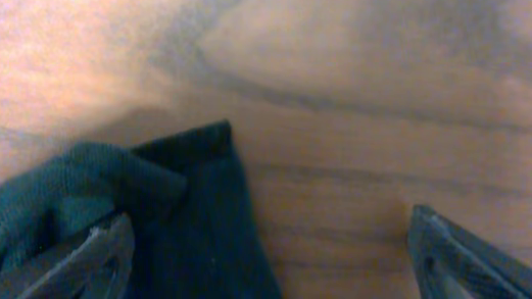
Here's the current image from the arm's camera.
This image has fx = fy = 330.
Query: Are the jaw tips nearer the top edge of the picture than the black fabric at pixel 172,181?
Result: No.
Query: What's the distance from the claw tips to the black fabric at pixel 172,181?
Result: About 0.032 metres straight-line.
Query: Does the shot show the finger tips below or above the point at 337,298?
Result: The finger tips appear above the point at 337,298 in the shot.
